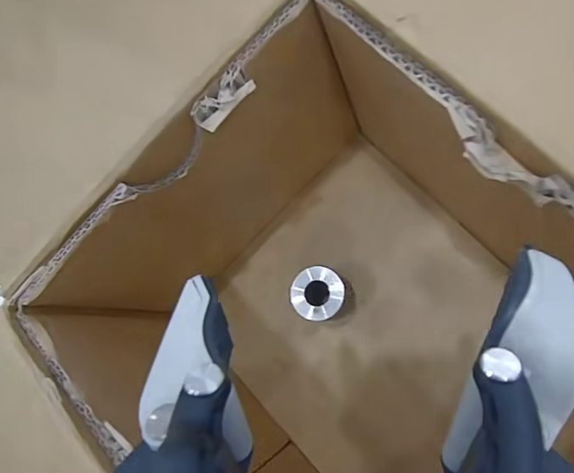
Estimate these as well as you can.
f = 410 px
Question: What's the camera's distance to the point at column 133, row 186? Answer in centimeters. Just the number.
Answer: 22.9

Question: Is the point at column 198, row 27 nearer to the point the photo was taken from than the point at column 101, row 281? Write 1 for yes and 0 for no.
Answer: 1

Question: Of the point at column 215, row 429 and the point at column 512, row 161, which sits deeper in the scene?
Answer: point at column 512, row 161

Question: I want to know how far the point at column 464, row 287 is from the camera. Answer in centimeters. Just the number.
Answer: 28.9

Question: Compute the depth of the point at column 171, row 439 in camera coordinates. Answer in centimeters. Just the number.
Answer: 8.2

